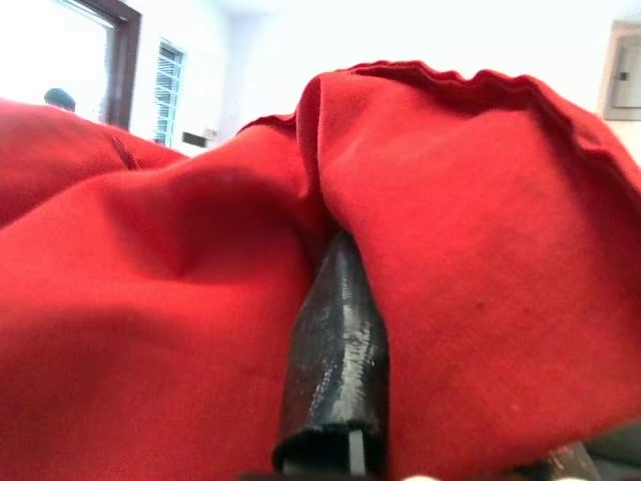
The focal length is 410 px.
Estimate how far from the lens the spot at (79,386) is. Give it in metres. Around 0.067 m
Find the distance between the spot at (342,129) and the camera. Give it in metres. Around 0.083 m
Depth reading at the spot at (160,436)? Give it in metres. Around 0.065 m
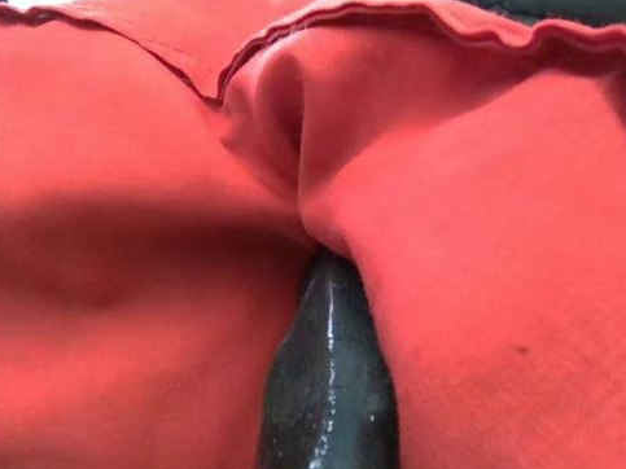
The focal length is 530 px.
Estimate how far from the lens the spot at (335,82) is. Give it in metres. Around 0.069 m
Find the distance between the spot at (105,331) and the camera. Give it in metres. Around 0.078 m
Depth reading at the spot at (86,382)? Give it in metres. Around 0.074 m
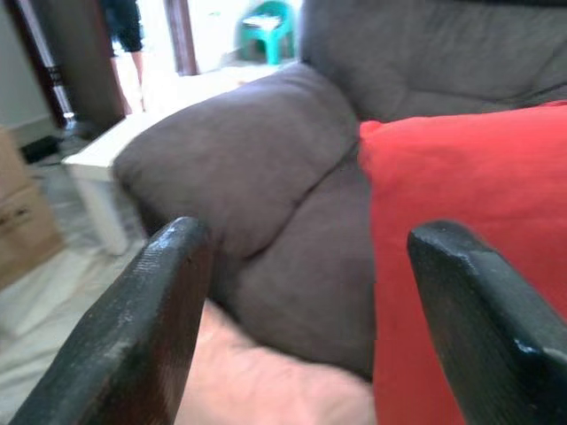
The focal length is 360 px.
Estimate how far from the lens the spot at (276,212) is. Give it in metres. Around 0.561 m
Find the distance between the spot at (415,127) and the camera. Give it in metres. Around 0.309 m
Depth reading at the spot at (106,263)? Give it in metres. Around 1.078 m
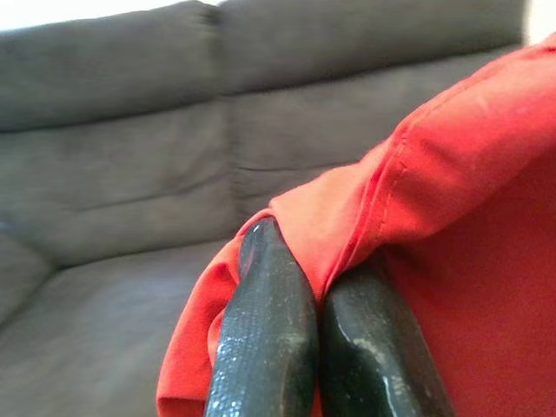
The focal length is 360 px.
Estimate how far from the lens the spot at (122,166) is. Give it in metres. Around 0.817 m
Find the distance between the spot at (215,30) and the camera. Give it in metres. Around 0.780 m
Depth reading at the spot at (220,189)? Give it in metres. Around 0.841 m
